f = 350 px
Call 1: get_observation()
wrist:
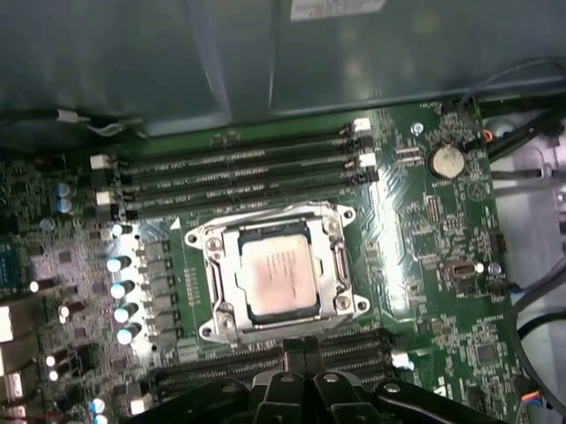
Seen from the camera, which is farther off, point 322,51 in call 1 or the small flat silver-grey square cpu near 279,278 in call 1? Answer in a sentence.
The small flat silver-grey square cpu near 279,278 in call 1 is further away.

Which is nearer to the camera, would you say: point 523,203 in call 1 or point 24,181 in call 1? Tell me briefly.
Should be point 24,181 in call 1.

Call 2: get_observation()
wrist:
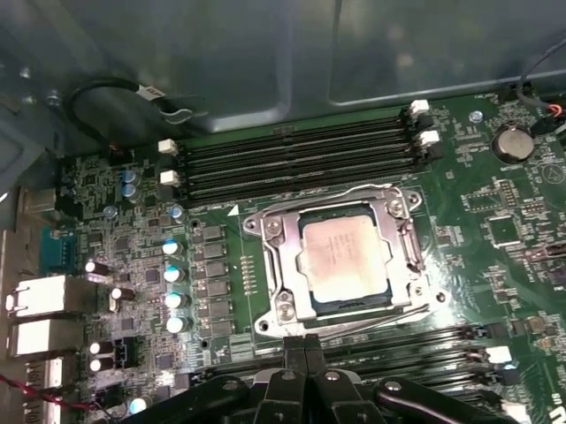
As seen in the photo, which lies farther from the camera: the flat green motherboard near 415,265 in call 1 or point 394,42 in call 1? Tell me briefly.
Looks like the flat green motherboard near 415,265 in call 1.

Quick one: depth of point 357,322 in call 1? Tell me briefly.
Somewhere near 21.3 cm.

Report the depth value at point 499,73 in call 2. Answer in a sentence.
Its depth is about 20.8 cm.

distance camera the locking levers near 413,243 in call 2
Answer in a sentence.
The locking levers near 413,243 in call 2 sits about 18.9 cm away.

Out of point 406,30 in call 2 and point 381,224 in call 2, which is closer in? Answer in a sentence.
Point 406,30 in call 2 is nearer the lens.

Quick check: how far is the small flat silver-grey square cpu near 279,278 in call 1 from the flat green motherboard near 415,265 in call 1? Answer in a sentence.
The distance is about 8.6 cm.

